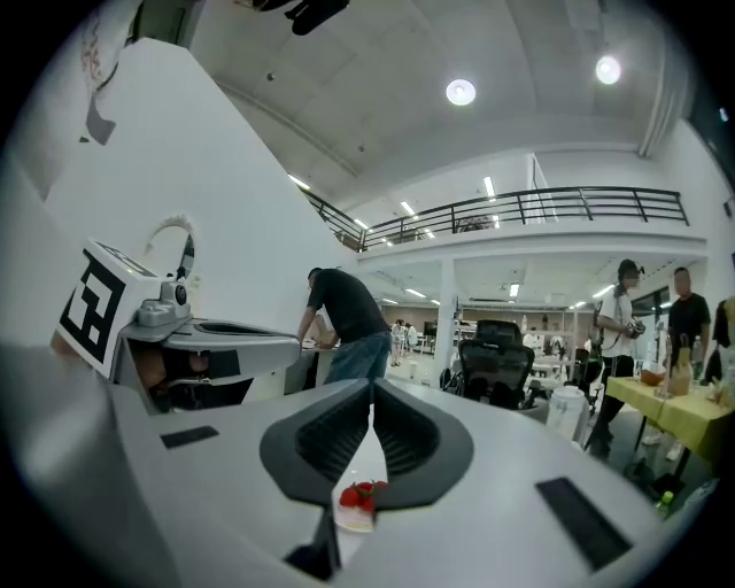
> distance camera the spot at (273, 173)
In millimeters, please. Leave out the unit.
1561
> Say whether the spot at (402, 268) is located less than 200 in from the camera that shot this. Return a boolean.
True
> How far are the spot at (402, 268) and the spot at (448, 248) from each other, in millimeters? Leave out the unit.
1207
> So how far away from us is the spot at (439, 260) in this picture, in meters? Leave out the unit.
3.195
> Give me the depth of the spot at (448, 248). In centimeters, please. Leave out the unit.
310.6
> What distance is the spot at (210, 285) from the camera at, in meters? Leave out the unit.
1.087
